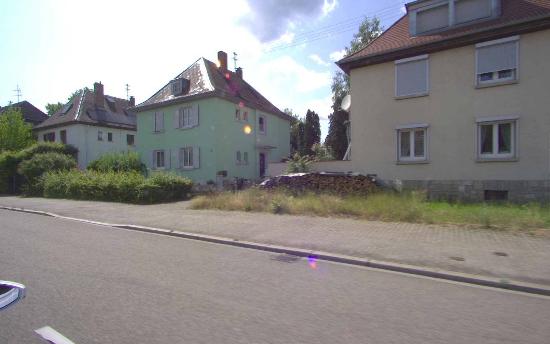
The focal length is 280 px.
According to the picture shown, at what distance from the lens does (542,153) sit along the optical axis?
11.0 m

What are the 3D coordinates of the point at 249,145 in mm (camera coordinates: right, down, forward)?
(-2167, -2519, 23178)

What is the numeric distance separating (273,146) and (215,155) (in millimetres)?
7630

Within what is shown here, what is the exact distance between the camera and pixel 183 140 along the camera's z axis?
2153 centimetres

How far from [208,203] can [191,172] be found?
9.35 meters

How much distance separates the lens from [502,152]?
1177 centimetres

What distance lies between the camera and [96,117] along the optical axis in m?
31.1

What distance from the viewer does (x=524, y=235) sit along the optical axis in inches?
259

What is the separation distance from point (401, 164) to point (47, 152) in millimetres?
30788

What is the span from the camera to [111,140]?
3210 centimetres

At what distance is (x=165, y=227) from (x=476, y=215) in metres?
9.29

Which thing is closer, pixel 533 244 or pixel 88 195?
pixel 533 244

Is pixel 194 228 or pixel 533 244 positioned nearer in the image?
pixel 533 244

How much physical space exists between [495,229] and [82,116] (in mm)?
35473

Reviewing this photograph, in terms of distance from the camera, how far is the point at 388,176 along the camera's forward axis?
13936 mm

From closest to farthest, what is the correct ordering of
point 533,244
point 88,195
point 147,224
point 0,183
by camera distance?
1. point 533,244
2. point 147,224
3. point 88,195
4. point 0,183

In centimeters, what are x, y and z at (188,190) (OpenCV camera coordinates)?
(-534, 76, 1739)

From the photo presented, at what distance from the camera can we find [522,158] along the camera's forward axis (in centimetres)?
1128

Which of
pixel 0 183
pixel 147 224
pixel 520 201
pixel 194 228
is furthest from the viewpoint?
pixel 0 183

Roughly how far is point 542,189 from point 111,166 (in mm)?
27009

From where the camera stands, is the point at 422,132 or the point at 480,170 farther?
the point at 422,132

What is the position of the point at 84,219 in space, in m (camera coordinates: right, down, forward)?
(-7.09, 1.51, 10.45)

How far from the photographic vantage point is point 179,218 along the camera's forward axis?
32.5ft
